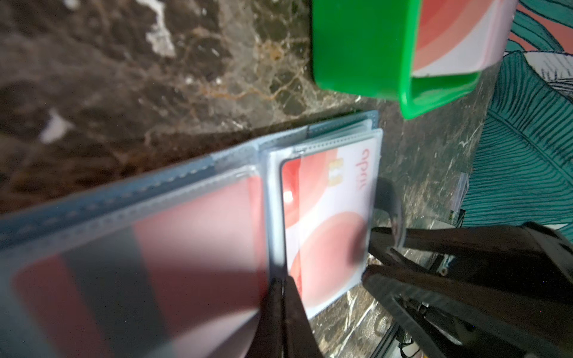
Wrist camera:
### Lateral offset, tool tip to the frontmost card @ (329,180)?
Right 2.0 centimeters

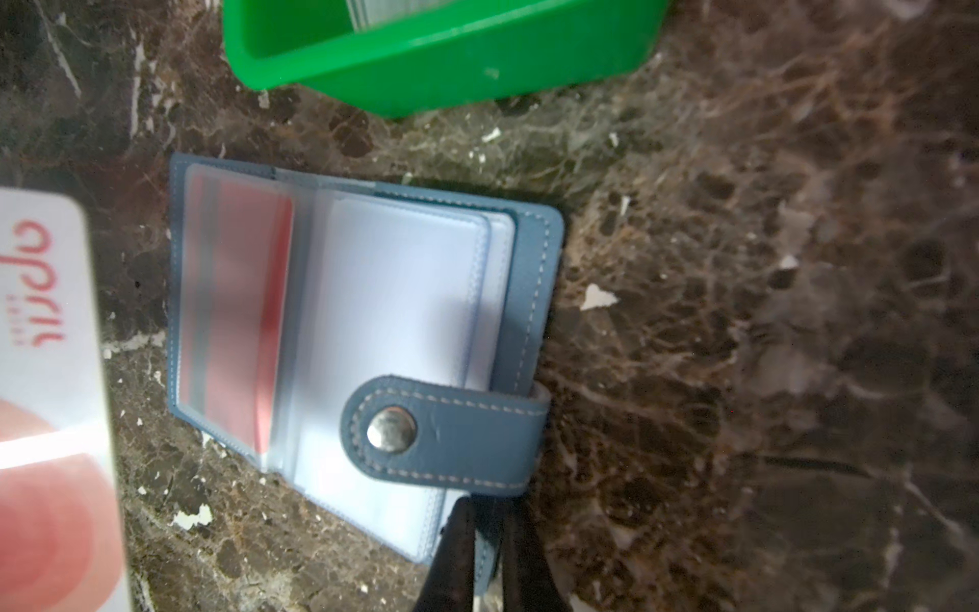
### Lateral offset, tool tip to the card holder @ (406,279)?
Left 2.4 centimeters

